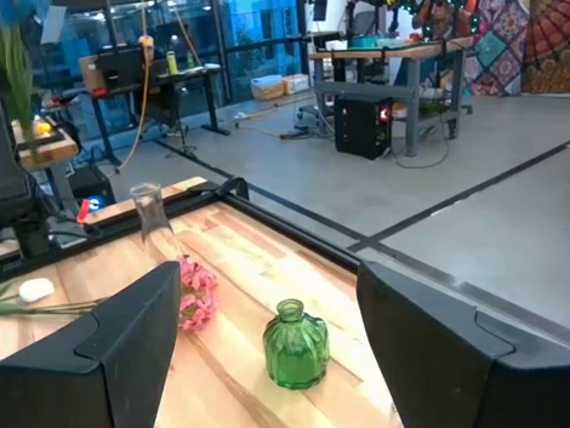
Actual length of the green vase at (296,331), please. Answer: About 8.8 cm
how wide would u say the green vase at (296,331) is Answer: About 6.0 cm
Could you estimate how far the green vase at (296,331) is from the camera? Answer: About 37.6 cm
